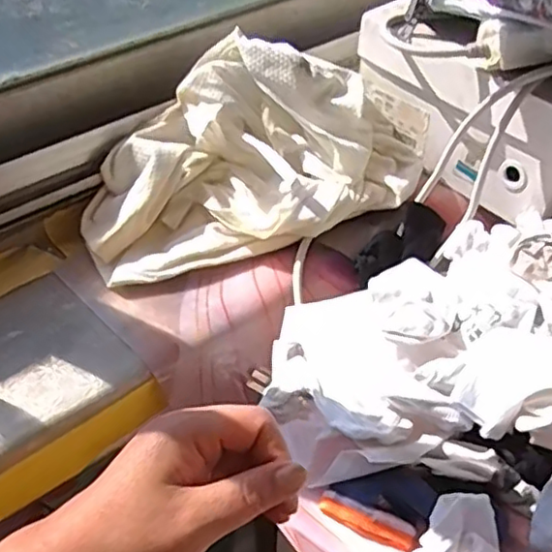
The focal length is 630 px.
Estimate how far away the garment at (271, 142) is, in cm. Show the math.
Edge pixels: (89, 255), (408, 137)
Real size: about 31.1 cm
Size in the image = sqrt((408 - 89)^2 + (255 - 137)^2) = 340 px
Distance from the camera = focal length * real size / size in the image = 630 * 31.1 / 340 = 57.6 cm
